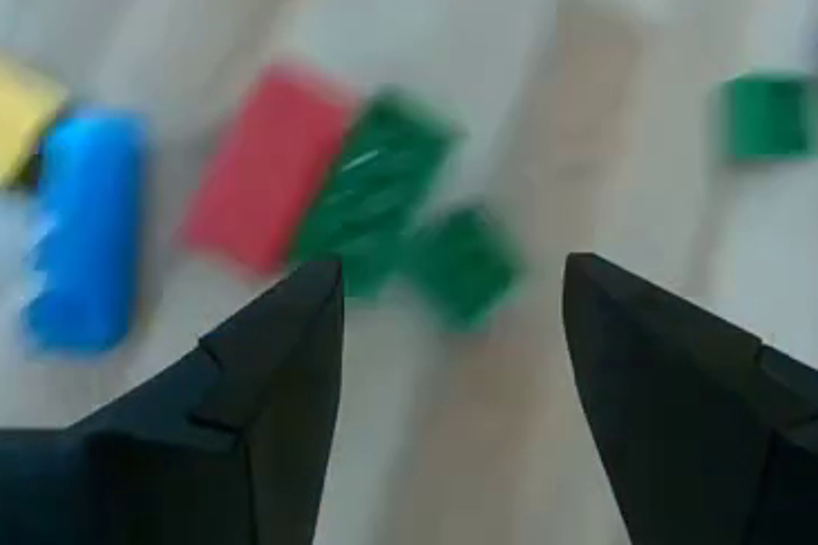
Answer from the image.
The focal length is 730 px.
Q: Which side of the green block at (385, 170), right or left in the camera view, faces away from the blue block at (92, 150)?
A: right
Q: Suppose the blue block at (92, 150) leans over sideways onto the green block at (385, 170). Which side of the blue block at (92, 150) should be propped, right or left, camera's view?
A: right
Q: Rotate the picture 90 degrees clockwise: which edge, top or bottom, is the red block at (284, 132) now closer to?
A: top
